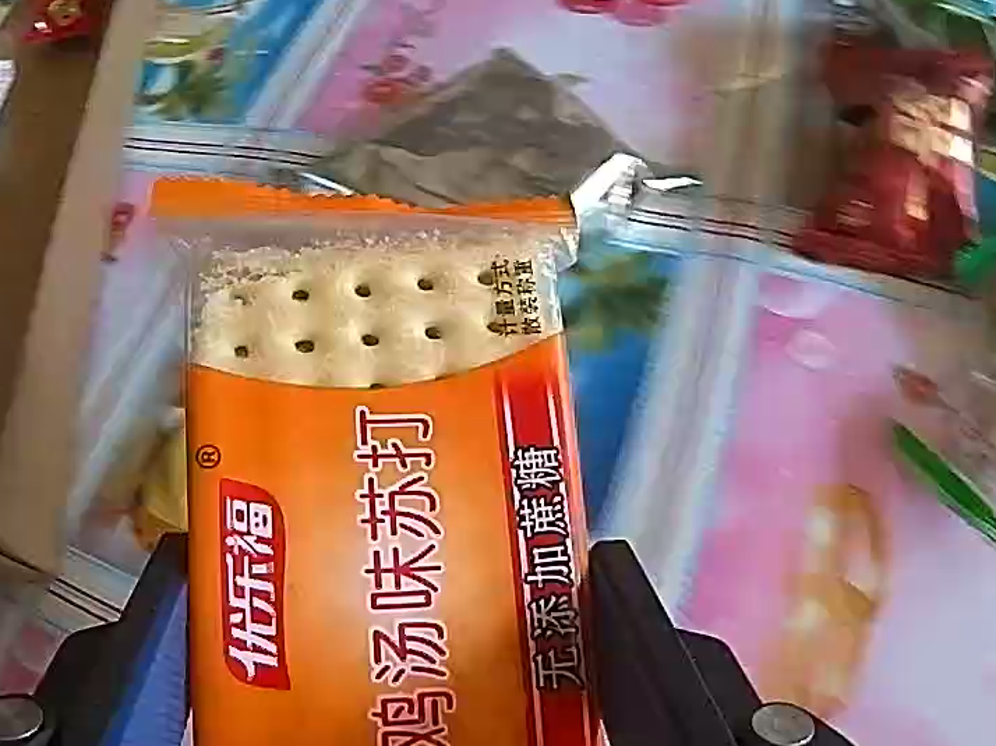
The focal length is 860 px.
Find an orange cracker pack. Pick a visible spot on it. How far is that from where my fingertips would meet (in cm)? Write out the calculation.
Where the fingertips would meet: pixel (395, 566), depth ~ 12.9 cm
Orange cracker pack: pixel (398, 731), depth ~ 9.9 cm
Ahead = object depth - fingertip depth = 9.9 - 12.9 = -3.0 cm
Right of the fingertips ~ 0.0 cm
Down from the fingertips ~ 1.4 cm
Straight-line distance = sqrt(ahead**2 + right**2 + down**2) = sqrt((-3.0)**2 + 0.0**2 + 1.4**2) = 3.3 cm
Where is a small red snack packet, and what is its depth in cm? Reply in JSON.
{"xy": [893, 208], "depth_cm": 18.7}
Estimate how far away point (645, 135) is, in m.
0.24
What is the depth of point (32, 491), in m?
0.20
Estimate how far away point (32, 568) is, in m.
0.20
